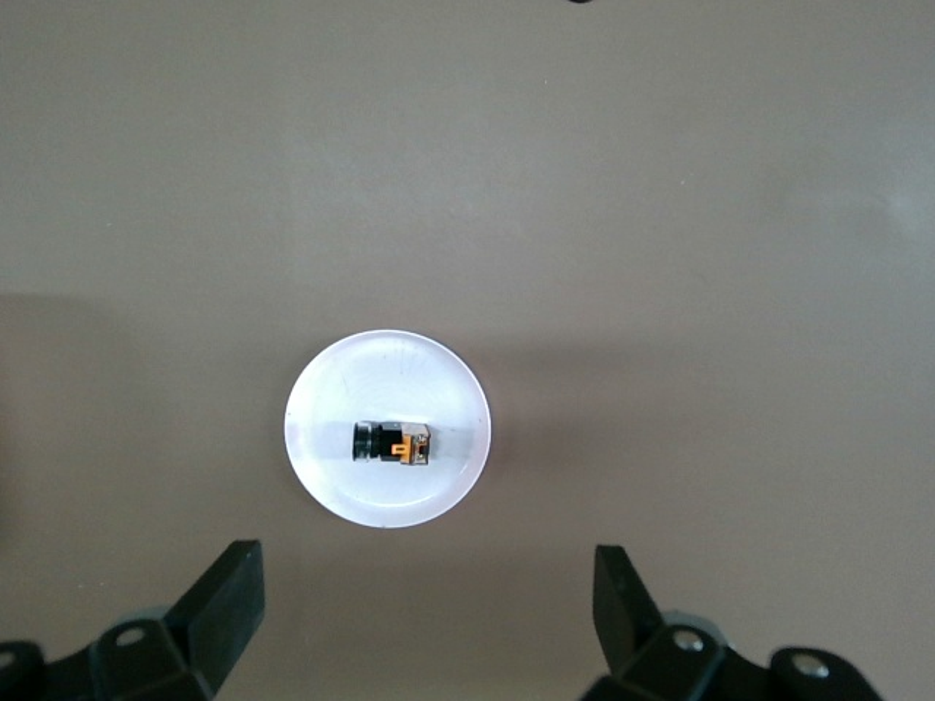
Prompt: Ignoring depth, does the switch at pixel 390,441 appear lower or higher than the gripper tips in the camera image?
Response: Higher

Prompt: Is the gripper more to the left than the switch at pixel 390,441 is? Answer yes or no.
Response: No

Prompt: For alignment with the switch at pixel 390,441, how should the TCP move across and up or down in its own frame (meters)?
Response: Left: 0.056 meters / down: 0.056 meters

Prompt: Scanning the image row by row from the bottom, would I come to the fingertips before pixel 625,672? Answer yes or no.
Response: No

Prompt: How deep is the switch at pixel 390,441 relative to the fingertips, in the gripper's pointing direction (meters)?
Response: ~0.326 meters

